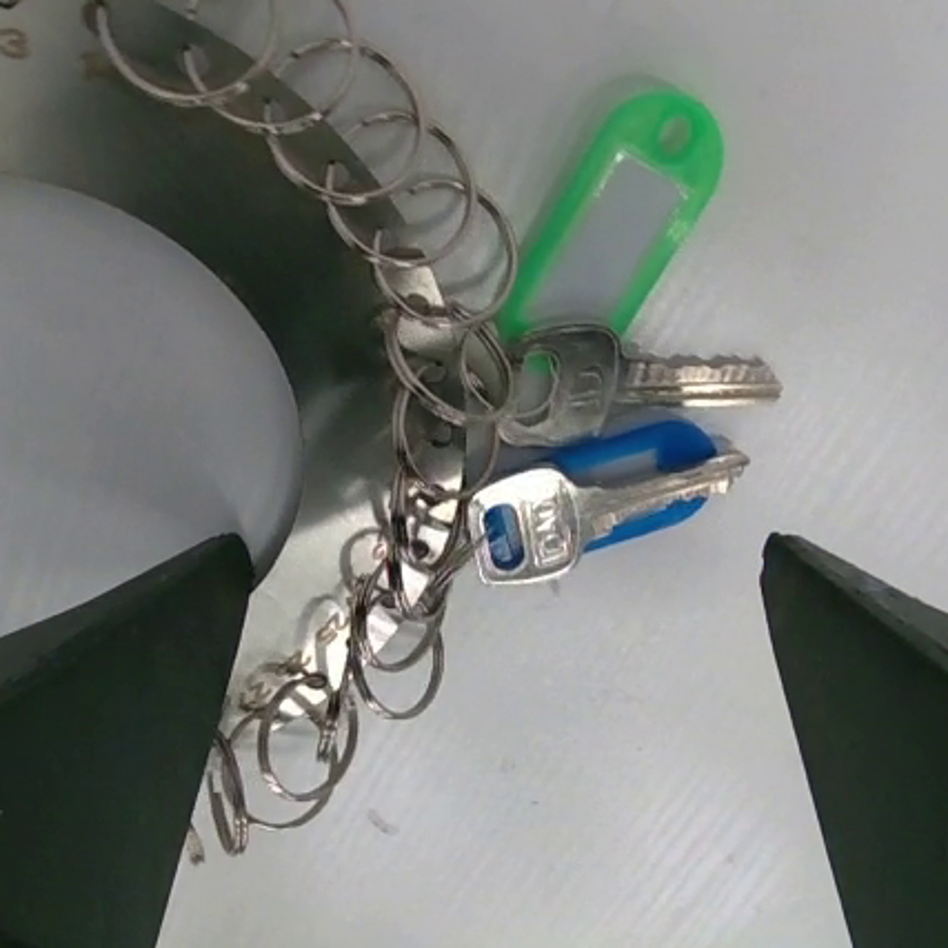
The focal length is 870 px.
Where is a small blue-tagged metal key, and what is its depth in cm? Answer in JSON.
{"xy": [542, 516], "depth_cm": 15.0}
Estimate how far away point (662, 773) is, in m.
0.196
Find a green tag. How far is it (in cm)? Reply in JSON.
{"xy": [611, 232], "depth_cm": 13.8}
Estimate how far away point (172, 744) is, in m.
0.116
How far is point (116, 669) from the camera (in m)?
0.100
